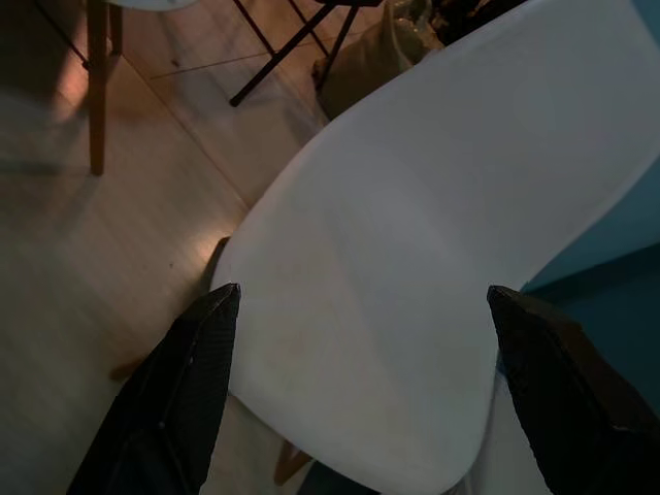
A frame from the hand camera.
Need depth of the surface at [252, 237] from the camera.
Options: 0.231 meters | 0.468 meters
0.468 meters
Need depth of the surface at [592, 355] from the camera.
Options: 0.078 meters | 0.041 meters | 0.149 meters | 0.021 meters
0.078 meters
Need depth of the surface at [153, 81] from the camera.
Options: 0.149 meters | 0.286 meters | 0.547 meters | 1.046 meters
1.046 meters
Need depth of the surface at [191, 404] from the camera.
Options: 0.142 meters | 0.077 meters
0.077 meters
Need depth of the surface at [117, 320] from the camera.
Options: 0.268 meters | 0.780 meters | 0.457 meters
0.780 meters
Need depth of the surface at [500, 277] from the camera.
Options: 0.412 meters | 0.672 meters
0.672 meters
